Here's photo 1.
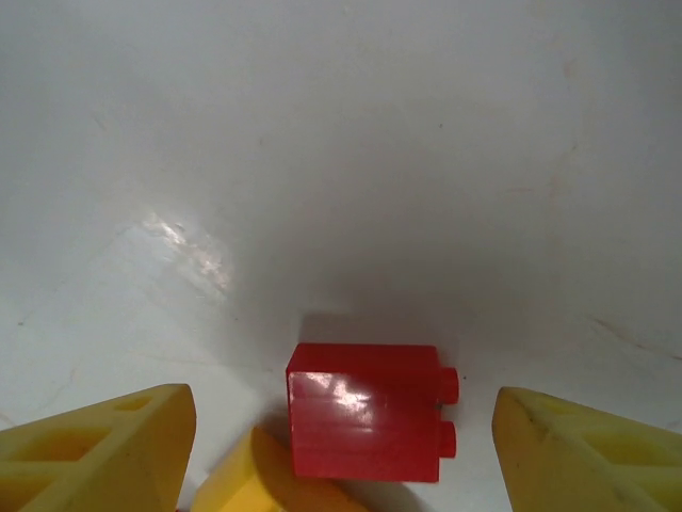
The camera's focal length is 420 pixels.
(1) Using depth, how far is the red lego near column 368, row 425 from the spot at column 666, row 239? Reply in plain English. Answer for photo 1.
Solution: The estimated distance from the spot at column 666, row 239 to the red lego near column 368, row 425 is 86mm.
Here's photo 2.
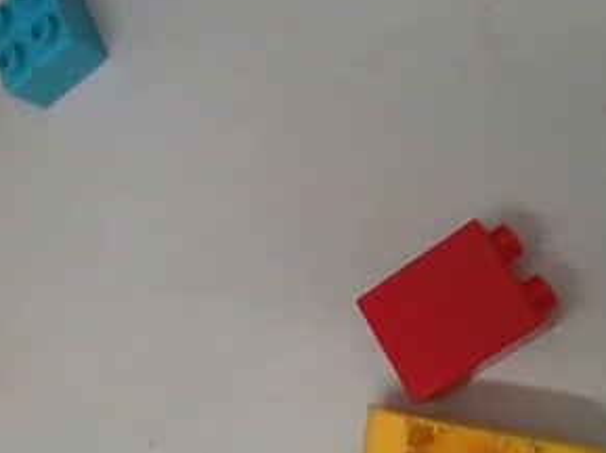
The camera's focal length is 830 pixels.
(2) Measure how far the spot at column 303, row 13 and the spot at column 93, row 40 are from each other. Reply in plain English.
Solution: distance from the spot at column 303, row 13 to the spot at column 93, row 40 is roughly 76mm
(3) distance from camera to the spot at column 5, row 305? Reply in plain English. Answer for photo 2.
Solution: The distance between the lens and the spot at column 5, row 305 is 293mm.
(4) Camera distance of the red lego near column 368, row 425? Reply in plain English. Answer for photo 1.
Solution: The red lego near column 368, row 425 has a depth from the camera of 104mm.
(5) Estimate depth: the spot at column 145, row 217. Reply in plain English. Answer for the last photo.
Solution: From where the picture was taken, the spot at column 145, row 217 is about 271mm away.
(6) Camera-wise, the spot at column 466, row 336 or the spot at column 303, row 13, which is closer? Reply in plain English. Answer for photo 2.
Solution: Between the spot at column 466, row 336 and the spot at column 303, row 13, the one more in the foreground is the spot at column 466, row 336.
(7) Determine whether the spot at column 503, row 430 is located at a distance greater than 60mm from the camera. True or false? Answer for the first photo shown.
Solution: True
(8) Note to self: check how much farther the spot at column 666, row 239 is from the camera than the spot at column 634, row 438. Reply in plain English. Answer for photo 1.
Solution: The difference in camera distance, the spot at column 666, row 239 minus the spot at column 634, row 438, is 31mm.
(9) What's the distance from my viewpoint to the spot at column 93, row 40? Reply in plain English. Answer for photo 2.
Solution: The z-distance from the camera to the spot at column 93, row 40 is 286mm.
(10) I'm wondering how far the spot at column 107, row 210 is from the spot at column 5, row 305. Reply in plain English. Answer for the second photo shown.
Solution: distance from the spot at column 5, row 305 to the spot at column 107, row 210 is roughly 55mm
